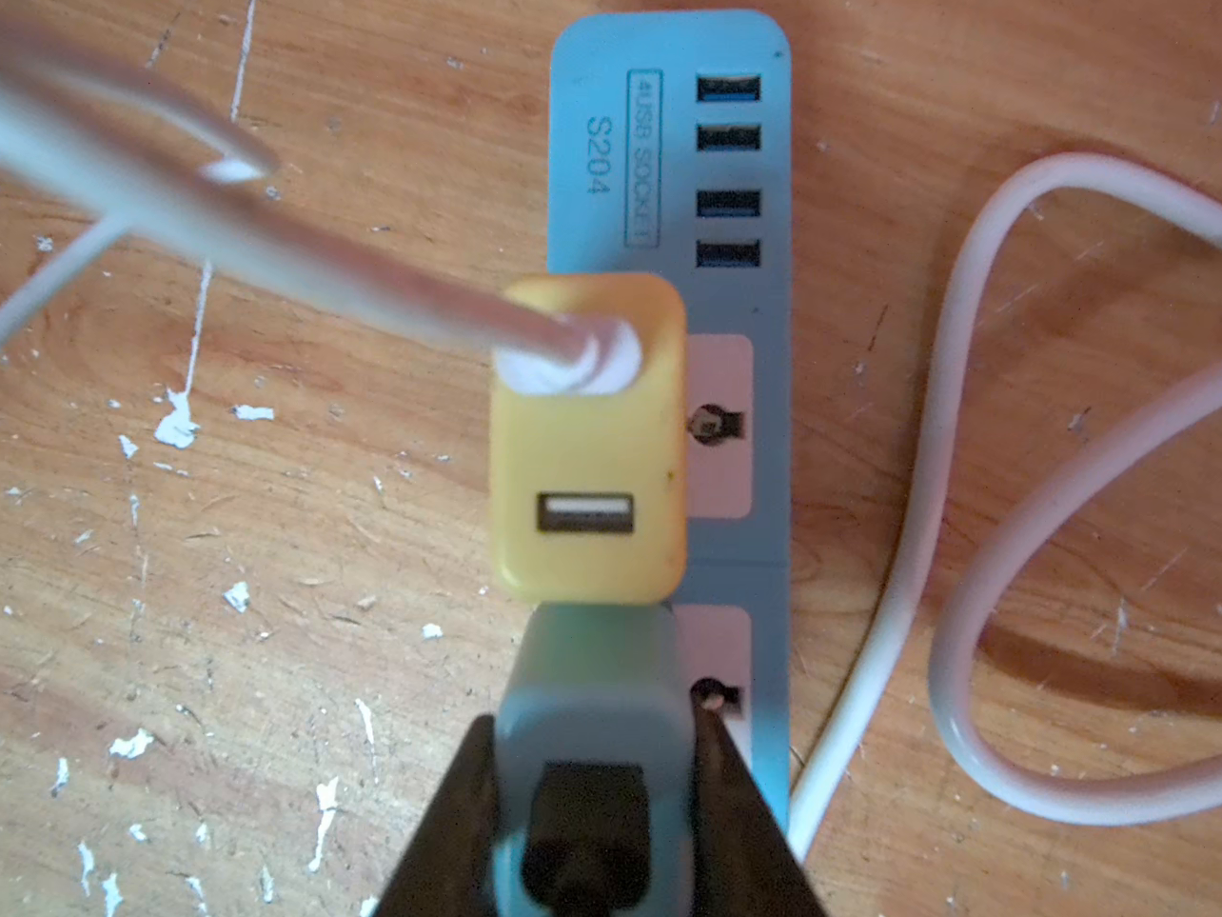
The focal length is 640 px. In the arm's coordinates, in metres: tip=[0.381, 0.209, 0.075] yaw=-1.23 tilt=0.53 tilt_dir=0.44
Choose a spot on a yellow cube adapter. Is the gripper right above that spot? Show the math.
Yellow cube adapter: pixel (590, 471)
Going straight down, the gripper lands at: (602, 749)
Gap right in the image ≈ -0.001 m
Gap up in the image ≈ 0.039 m
Image right, in the arm's axes = (cos(yaw), sin(yaw)) = (cos(-1.23), sin(-1.23)) = (0.334, -0.942)
Image up, in the arm's axes = (-sin(yaw), cos(yaw)) = (0.942, 0.334)
Move = gap right × image right + gap up × image up = -0.001 × (0.334, -0.942) + 0.039 × (0.942, 0.334) = (0.036, 0.014) m
Goal = tip + move = (0.381, 0.209) + (0.036, 0.014) = (0.417, 0.223) m
Length of the move = √(0.036² + 0.014²) = 0.039 m
Lined up (within 0.02 m)? 0.039 ≥ 0.02, so no
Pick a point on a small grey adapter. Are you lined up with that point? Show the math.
Small grey adapter: pixel (595, 697)
Going straight down, the gripper lands at: (602, 749)
Gap right in the image ≈ 0.000 m
Gap up in the image ≈ 0.013 m
Image right, in the arm's axes = (cos(yaw), sin(yaw)) = (cos(-1.23), sin(-1.23)) = (0.334, -0.942)
Image up, in the arm's axes = (-sin(yaw), cos(yaw)) = (0.942, 0.334)
Move = gap right × image right + gap up × image up = 0.000 × (0.334, -0.942) + 0.013 × (0.942, 0.334) = (0.012, 0.004) m
Goal = tip + move = (0.381, 0.209) + (0.012, 0.004) = (0.393, 0.213) m
Length of the move = √(0.012² + 0.004²) = 0.013 m
Lined up (within 0.02 m)? 0.013 < 0.02, so yes
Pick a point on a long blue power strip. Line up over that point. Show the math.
Long blue power strip: pixel (595, 124)
Going straight down, the gripper lands at: (602, 749)
Gap right in the image ≈ -0.004 m
Gap up in the image ≈ 0.103 m
Image right, in the arm's axes = (cos(yaw), sin(yaw)) = (cos(-1.23), sin(-1.23)) = (0.334, -0.942)
Image up, in the arm's axes = (-sin(yaw), cos(yaw)) = (0.942, 0.334)
Move = gap right × image right + gap up × image up = -0.004 × (0.334, -0.942) + 0.103 × (0.942, 0.334) = (0.096, 0.038) m
Goal = tip + move = (0.381, 0.209) + (0.096, 0.038) = (0.477, 0.247) m
Length of the move = √(0.096² + 0.038²) = 0.103 m
Lined up before moving (within 0.02 m)? 0.103 ≥ 0.02, so no
